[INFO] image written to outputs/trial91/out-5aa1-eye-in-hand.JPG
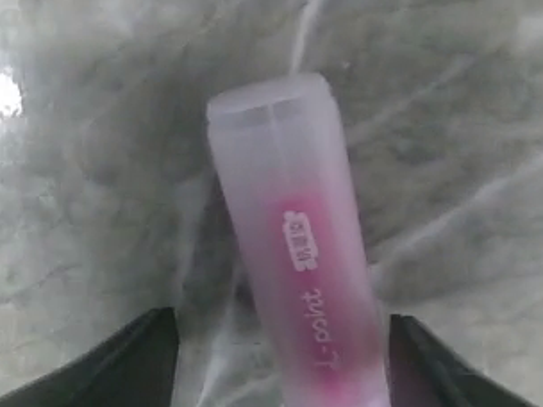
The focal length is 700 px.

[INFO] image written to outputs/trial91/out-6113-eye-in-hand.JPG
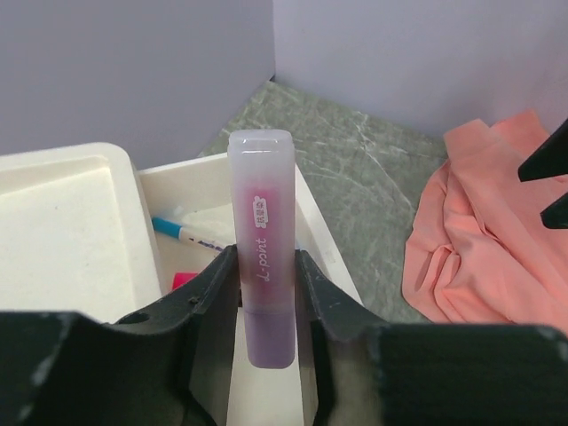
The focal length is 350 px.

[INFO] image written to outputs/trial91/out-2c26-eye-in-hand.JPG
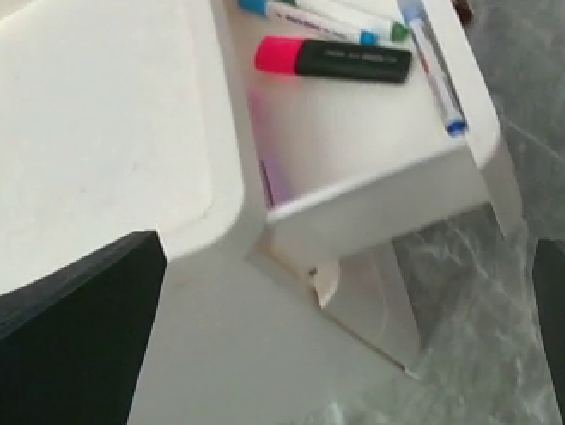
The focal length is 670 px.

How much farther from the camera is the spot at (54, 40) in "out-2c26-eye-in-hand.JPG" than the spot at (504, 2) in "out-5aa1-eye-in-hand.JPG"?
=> 12.4 inches
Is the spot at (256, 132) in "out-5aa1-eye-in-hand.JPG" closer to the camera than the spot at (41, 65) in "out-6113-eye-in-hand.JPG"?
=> yes
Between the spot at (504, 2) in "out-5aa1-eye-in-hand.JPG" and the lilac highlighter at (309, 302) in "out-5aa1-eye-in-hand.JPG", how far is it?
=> 2.6 inches
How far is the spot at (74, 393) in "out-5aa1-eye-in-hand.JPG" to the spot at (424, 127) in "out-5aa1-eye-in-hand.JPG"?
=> 3.2 inches
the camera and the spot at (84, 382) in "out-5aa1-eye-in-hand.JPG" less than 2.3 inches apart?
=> no
